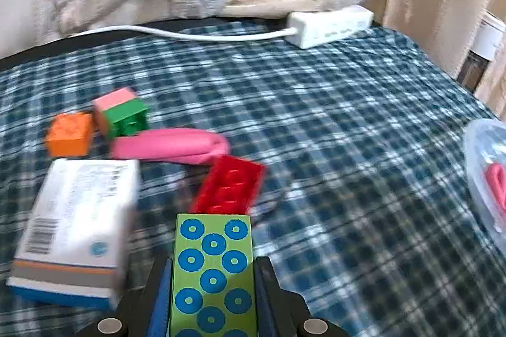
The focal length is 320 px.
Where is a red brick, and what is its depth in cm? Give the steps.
Pixel: (230, 185)
Endpoints: (203, 180), (255, 199)
Apparent size = √((255 - 203)² + (199 - 180)²) = 55 px
Real size ≈ 3.5 cm
Depth = focal length · real size / apparent size = 320 · 3.5 / 55 = 20.4 cm
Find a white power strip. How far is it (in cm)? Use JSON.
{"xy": [332, 24], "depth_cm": 39.3}
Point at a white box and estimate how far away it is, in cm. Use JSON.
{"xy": [76, 229], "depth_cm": 17.6}
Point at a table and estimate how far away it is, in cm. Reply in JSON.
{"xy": [340, 151], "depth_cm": 26.1}
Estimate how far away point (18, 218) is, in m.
0.201
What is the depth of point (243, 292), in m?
0.109
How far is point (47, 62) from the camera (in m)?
0.352
